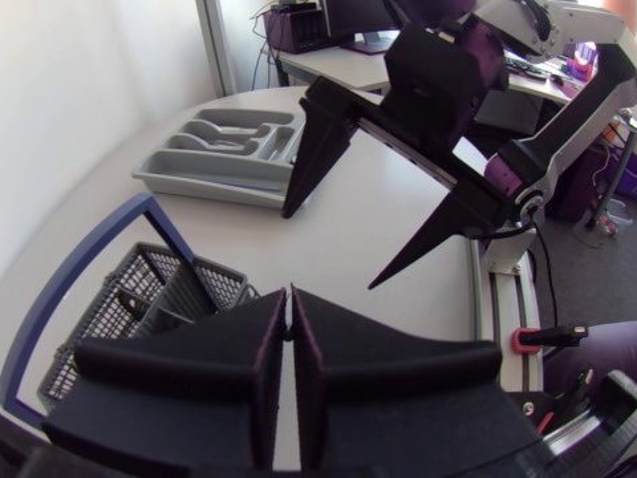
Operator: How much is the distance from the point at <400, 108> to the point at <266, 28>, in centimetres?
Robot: 139.2 cm
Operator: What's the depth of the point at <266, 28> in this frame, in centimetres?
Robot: 116.8 cm
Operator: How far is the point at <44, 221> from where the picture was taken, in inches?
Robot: 20.4 in
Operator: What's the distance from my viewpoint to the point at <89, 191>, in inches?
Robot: 22.5 in
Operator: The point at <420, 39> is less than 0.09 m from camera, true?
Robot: no
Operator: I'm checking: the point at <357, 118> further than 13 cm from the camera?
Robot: yes
